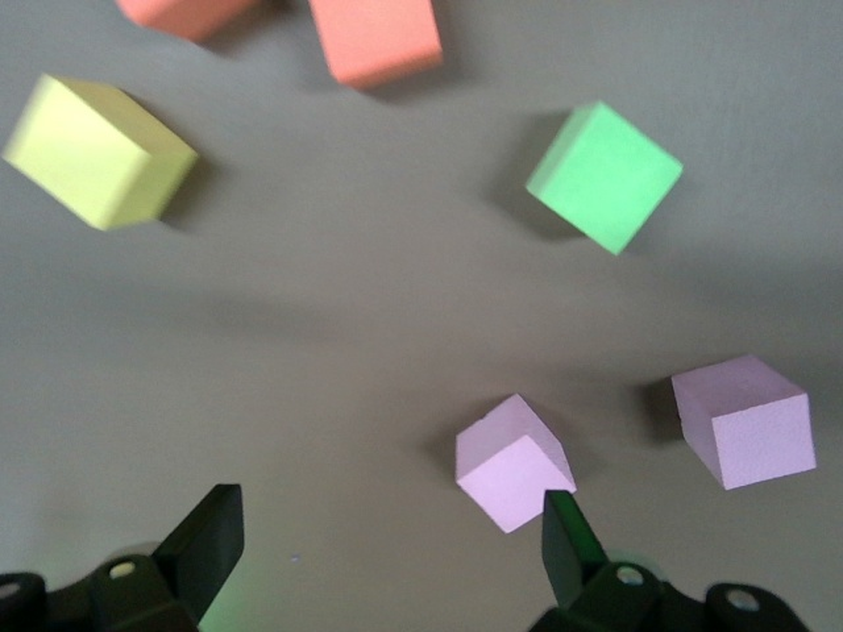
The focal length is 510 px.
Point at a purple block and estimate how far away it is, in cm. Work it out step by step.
Pixel: (744, 415)
Endpoints: (684, 435), (808, 405)
Size in pixels = √((808 − 684)² + (435 − 405)²) = 128 px
True size ≈ 8.6 cm
Depth = focal length × true size / size in pixels = 510 × 8.6 / 128 = 34.3 cm
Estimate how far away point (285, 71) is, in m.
0.329
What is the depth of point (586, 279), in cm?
36.6
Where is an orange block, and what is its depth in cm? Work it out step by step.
Pixel: (376, 40)
Endpoints: (323, 47), (433, 22)
Size in pixels = √((433 − 323)² + (47 − 22)²) = 113 px
True size ≈ 6.0 cm
Depth = focal length × true size / size in pixels = 510 × 6.0 / 113 = 27.1 cm
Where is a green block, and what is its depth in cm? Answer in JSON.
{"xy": [603, 177], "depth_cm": 28.3}
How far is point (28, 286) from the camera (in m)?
0.387
